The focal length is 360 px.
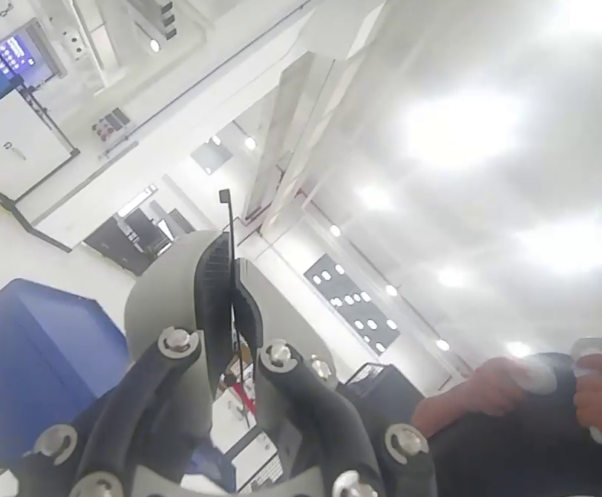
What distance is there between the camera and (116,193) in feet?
15.618

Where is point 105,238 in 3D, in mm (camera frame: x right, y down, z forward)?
(-3799, -208, 6430)

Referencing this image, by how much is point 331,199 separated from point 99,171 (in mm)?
6713

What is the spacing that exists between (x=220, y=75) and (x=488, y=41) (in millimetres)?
4523

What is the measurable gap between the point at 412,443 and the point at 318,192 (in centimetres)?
1027.1

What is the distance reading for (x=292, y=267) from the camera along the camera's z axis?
32.536 ft

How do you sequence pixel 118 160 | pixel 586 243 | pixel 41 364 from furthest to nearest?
pixel 586 243 > pixel 118 160 > pixel 41 364

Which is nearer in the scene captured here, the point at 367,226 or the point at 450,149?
the point at 450,149

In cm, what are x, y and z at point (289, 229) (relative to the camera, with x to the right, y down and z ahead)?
(-35.2, -53.1, 1036.6)

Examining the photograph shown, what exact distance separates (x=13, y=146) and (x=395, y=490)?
4540 millimetres

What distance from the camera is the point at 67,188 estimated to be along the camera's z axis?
13.166 feet

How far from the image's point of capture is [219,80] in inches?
190.92

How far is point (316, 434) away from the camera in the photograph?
0.077m

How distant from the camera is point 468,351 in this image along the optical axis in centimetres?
974.9

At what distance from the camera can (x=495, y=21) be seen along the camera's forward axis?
6.146 m

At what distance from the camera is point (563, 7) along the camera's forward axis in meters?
5.629

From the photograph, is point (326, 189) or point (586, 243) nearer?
point (586, 243)

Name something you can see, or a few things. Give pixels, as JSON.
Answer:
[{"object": "zip tie", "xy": [231, 221]}]
